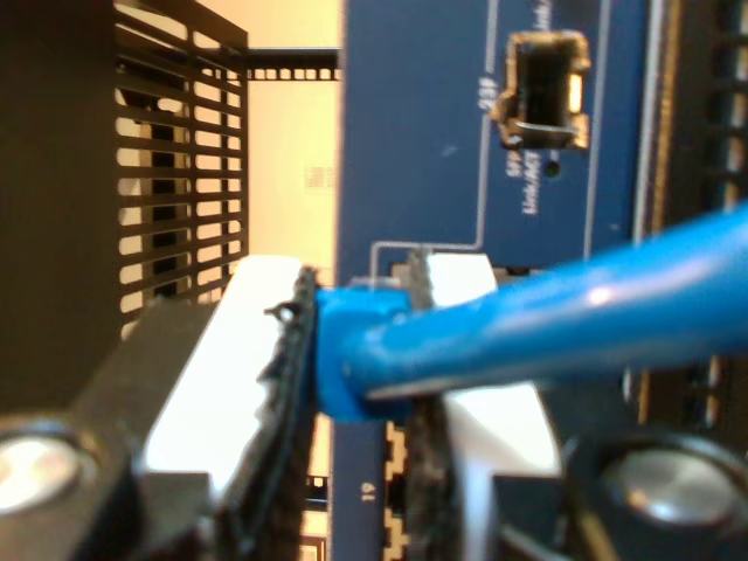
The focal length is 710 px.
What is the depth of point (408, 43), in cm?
10.5
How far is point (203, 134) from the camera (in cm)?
44.9
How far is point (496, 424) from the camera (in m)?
0.07
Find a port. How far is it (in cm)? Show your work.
Pixel: (539, 113)
Endpoints: (541, 32), (541, 147)
Size in the image = 147 − 32 = 115 px
Physical size ≈ 1.6 cm
Distance = focal length × physical size ÷ size in the image = 710 × 1.6 ÷ 115 = 9.9 cm
